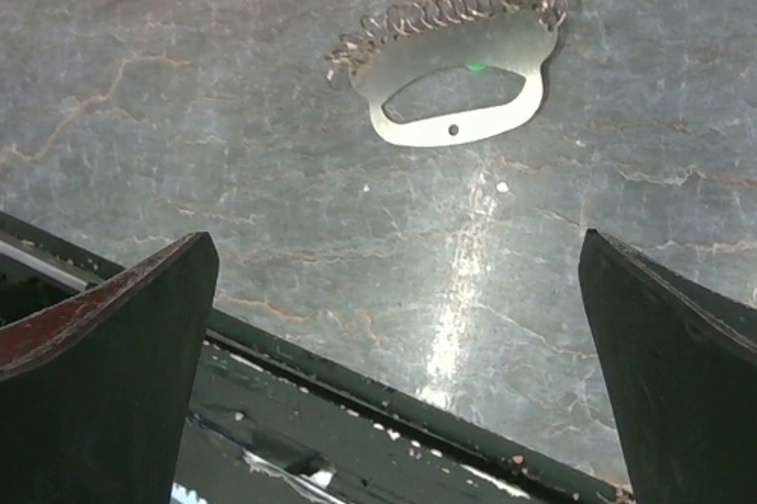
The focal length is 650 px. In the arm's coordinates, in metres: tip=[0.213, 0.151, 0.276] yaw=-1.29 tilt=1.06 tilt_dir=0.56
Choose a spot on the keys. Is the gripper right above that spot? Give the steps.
Keys: at (474, 65)
Where the gripper would land: (599, 240)
Gap right in the picture ~ -0.075 m
Gap up in the picture ~ 0.115 m
Picture right, in the arm's axes = (cos(yaw), sin(yaw)) = (cos(-1.29), sin(-1.29)) = (0.277, -0.961)
Picture up, in the arm's axes = (-sin(yaw), cos(yaw)) = (0.961, 0.277)
Move = gap right * picture right + gap up * picture up = -0.075 * (0.277, -0.961) + 0.115 * (0.961, 0.277) = (0.090, 0.104) m
Goal = tip + move = (0.213, 0.151) + (0.090, 0.104) = (0.303, 0.255) m
Length of the move = sqrt(0.090**2 + 0.104**2) = 0.138 m
Lined up (within 0.02 m)? 0.138 >= 0.02, so no
